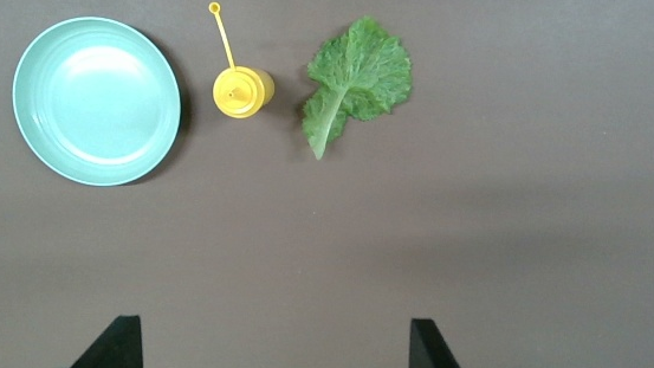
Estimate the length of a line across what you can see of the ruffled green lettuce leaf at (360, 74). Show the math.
Actual span ≈ 14.5 cm
Edges: (302, 113), (403, 46)
Span in the image = sqrt((403 - 302)^2 + (113 - 46)^2) = 121 px
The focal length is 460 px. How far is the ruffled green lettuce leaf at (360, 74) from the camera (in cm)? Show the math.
Distance from the camera = focal length * actual span / span in the image = 460 * 14.5 / 121 = 55.1 cm
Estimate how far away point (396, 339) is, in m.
0.622
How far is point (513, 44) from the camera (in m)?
0.551
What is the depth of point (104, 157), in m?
0.568
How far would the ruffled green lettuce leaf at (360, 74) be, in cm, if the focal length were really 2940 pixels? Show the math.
Distance from the camera = focal length * actual span / span in the image = 2940 * 14.5 / 121 = 352.3 cm
